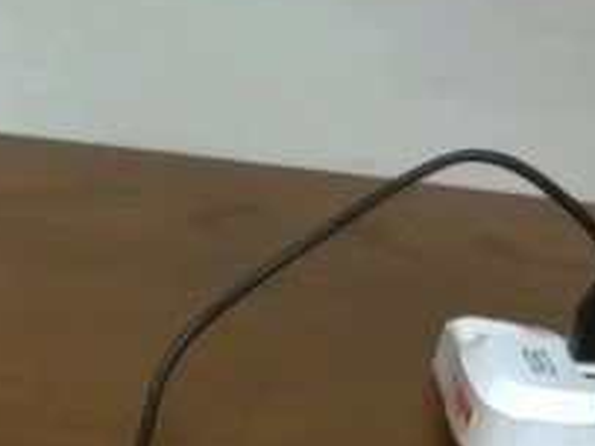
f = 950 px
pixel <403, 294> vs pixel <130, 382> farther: pixel <403, 294>
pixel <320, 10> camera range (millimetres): 593
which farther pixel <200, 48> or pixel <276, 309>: pixel <200, 48>
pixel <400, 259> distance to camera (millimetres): 543
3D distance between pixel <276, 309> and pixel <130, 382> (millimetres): 98
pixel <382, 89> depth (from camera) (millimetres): 618
